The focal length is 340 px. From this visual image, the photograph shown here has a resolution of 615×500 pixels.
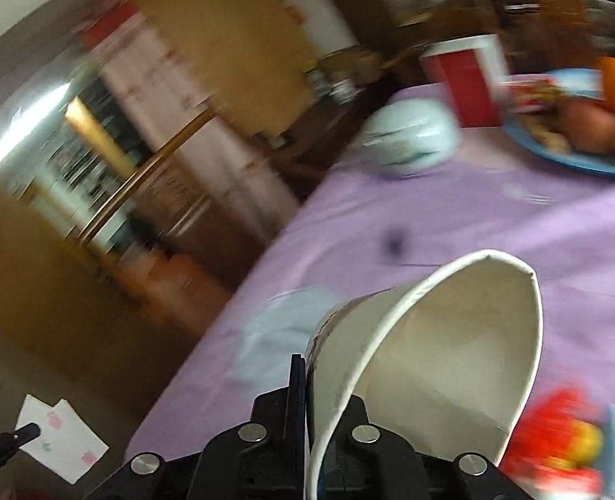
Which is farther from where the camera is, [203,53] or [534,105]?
[203,53]

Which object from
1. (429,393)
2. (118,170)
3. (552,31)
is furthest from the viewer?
(118,170)

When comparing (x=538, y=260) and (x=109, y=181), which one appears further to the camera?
(x=109, y=181)

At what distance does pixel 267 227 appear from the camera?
2.083m

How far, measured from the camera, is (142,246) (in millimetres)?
3909

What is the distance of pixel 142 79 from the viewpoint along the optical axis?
4.800 feet

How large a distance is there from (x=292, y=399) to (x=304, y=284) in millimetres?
334

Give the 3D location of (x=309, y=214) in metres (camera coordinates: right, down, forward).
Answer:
(0.003, -0.055, 0.532)

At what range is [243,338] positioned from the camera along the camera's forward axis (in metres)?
0.416

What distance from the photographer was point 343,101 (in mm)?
1984

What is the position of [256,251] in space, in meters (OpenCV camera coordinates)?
(-0.150, 0.003, 1.005)

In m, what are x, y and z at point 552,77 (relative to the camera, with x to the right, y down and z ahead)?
(0.358, -0.265, 0.365)

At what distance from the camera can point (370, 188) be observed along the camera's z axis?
0.500 metres

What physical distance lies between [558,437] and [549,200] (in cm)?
27.5

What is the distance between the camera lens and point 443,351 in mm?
132

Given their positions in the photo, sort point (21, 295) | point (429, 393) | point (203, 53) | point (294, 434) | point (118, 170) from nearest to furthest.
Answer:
1. point (294, 434)
2. point (429, 393)
3. point (21, 295)
4. point (203, 53)
5. point (118, 170)

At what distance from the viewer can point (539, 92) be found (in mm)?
355

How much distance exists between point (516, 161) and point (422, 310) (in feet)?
1.178

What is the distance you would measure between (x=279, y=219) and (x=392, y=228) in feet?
5.409

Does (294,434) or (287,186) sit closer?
(294,434)

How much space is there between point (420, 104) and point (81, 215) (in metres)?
4.581

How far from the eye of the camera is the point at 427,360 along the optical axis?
13.5cm

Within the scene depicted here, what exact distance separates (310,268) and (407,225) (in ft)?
0.443
